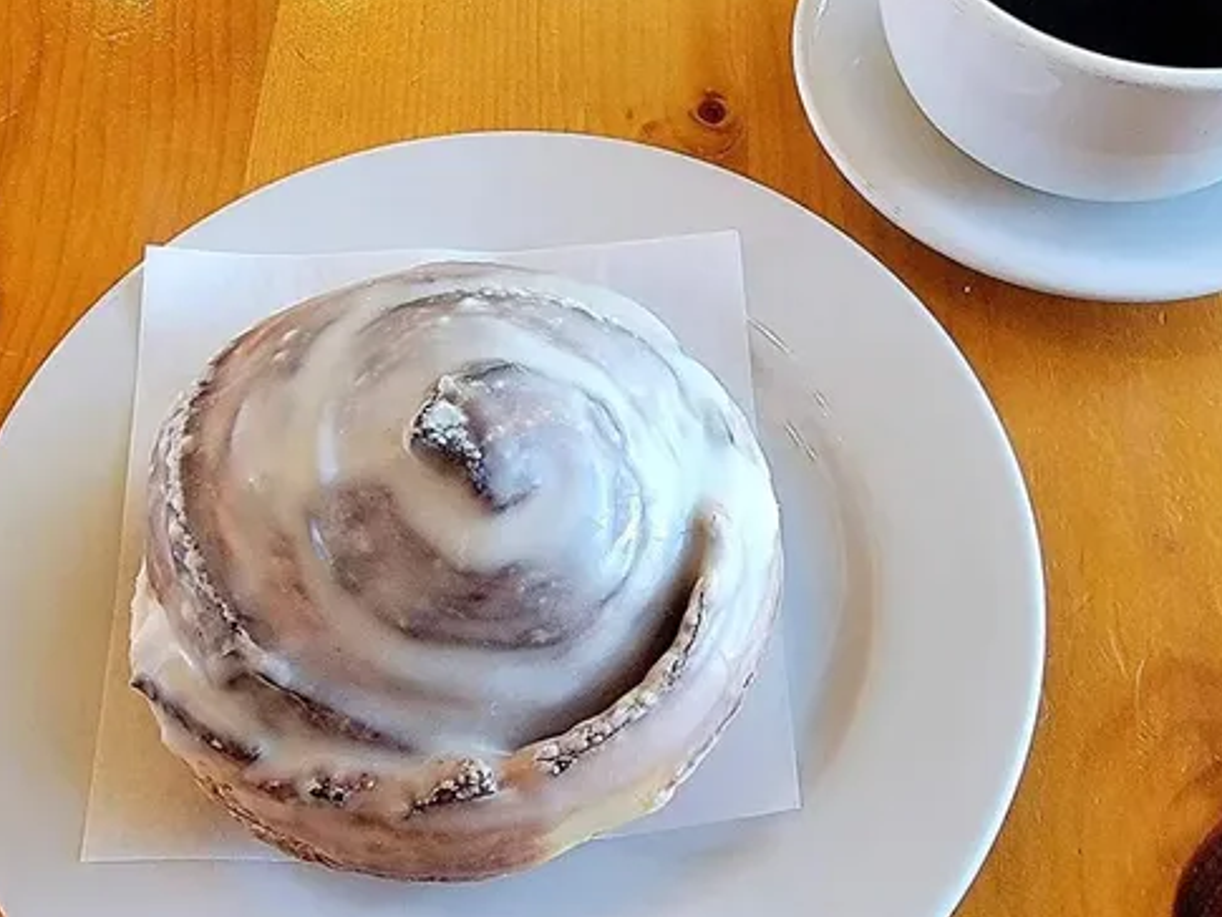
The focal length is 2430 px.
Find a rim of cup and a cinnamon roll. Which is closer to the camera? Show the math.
Rim of cup: at (1114, 64), depth ≈ 49.9 cm
Cinnamon roll: at (454, 570), depth ≈ 43.1 cm
Compare the depths: 43.1 < 49.9
Answer: cinnamon roll
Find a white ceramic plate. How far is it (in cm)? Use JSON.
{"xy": [1031, 217], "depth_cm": 55.1}
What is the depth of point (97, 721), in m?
0.473
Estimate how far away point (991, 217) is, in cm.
54.9
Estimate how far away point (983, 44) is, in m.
0.513
